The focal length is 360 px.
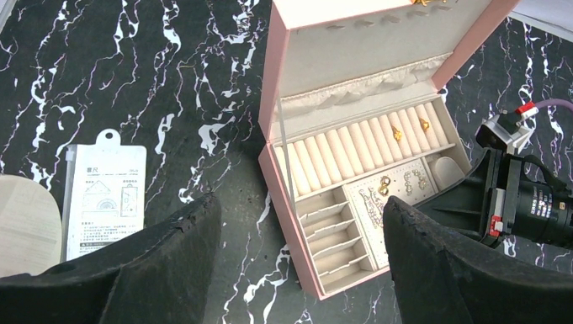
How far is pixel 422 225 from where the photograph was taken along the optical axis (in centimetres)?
10.5

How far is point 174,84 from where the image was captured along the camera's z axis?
1.511 ft

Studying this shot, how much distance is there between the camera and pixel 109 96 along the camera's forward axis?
0.442 metres

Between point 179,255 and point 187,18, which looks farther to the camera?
point 187,18

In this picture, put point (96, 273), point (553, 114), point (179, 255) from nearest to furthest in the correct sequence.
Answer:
point (96, 273) < point (179, 255) < point (553, 114)

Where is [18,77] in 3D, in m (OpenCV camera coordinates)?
(-0.305, -0.097, 0.428)

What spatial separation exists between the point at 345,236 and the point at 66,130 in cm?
34.1

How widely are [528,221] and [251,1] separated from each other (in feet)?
1.414

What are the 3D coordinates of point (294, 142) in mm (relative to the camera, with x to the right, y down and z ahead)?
(9, -21, 403)

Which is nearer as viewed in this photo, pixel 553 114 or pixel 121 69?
pixel 121 69

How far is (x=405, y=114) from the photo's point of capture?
0.438m

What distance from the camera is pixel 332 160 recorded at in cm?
40.8

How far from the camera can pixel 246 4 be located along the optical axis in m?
0.502

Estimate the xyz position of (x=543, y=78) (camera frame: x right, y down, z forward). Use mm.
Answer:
(434, -141, 584)

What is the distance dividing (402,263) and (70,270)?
93 millimetres

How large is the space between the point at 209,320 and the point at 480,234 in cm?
30.1

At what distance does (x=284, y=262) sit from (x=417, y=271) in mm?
355

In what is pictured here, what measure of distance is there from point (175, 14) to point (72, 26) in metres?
0.121

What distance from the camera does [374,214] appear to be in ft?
1.292

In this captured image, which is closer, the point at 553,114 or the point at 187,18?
the point at 187,18

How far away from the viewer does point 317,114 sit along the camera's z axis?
40.3 cm

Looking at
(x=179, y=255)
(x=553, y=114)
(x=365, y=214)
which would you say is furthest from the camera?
(x=553, y=114)

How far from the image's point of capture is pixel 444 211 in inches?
13.81
